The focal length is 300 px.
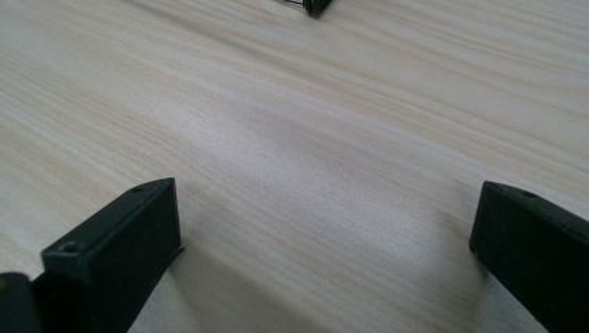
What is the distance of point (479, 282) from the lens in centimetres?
8.8

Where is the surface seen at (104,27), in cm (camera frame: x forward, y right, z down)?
(14.0, -8.9, -6.5)

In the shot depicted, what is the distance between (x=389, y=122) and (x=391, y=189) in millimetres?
28

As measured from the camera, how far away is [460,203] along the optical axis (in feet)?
0.332

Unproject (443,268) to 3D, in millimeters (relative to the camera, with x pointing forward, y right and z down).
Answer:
(92, 46, 31)

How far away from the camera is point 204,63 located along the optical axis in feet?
0.427

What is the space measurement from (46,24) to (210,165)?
11.4cm

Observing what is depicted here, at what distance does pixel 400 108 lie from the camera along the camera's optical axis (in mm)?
119

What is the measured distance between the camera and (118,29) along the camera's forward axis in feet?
0.459

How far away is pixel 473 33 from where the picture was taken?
137mm

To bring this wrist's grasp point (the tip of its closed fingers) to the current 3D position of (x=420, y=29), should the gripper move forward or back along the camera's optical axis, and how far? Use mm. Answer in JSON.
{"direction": "forward", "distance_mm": 26}

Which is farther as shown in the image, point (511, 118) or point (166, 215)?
point (511, 118)

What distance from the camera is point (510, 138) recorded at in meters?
0.112

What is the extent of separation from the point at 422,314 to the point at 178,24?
0.502 feet

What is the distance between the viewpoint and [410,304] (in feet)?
0.288

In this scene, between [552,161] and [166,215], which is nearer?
[166,215]

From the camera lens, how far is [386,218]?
0.326 feet

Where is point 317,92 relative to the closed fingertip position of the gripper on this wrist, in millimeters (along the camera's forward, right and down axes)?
(10, 1, -37)

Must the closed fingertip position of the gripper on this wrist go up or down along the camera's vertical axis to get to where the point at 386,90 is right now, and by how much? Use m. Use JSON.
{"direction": "up", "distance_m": 0.037}

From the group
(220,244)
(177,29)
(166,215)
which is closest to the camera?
(166,215)

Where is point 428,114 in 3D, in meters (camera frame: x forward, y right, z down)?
(0.117, 0.052, -0.020)

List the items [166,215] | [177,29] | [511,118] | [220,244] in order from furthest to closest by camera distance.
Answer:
[177,29] > [511,118] > [220,244] > [166,215]

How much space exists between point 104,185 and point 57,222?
0.018m

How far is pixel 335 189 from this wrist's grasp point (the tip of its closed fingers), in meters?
0.010

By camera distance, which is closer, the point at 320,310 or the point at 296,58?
the point at 320,310

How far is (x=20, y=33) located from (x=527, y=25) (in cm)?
23.4

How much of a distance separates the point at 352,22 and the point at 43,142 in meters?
0.137
